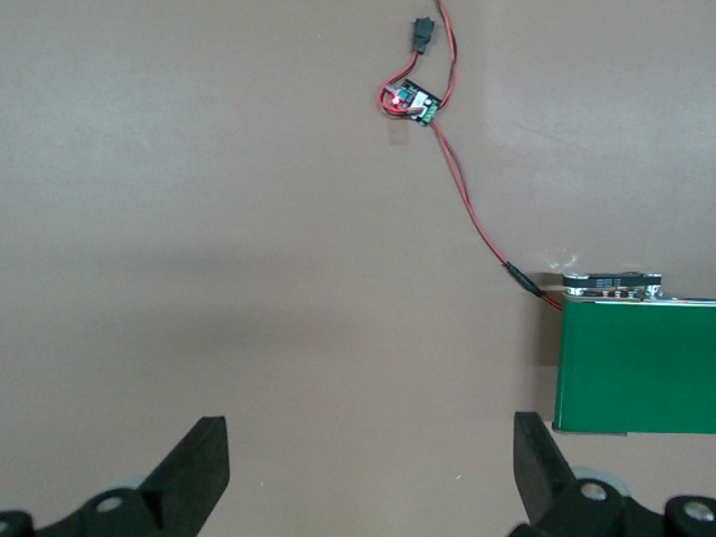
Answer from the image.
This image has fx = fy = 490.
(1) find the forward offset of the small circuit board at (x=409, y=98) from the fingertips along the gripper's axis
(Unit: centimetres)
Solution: About 40.7 cm.
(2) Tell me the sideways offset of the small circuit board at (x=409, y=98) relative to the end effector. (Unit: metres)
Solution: Roughly 0.016 m to the right for the small circuit board at (x=409, y=98).
